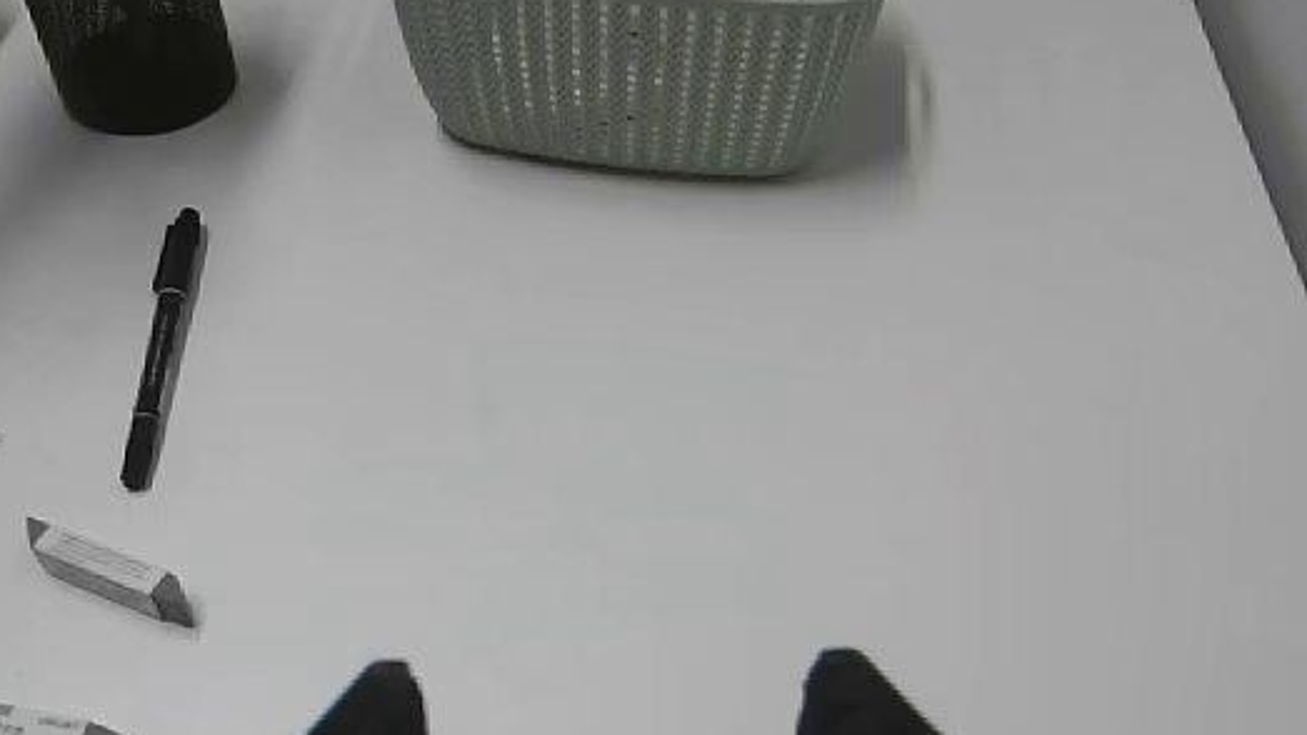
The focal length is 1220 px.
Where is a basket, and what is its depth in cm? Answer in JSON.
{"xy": [685, 58], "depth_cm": 46.7}
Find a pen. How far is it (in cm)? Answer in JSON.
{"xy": [181, 251], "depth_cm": 47.4}
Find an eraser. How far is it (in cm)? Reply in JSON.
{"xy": [73, 558], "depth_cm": 38.3}
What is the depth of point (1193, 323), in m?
0.477
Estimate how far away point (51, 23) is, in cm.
49.6
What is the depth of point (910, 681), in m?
0.379
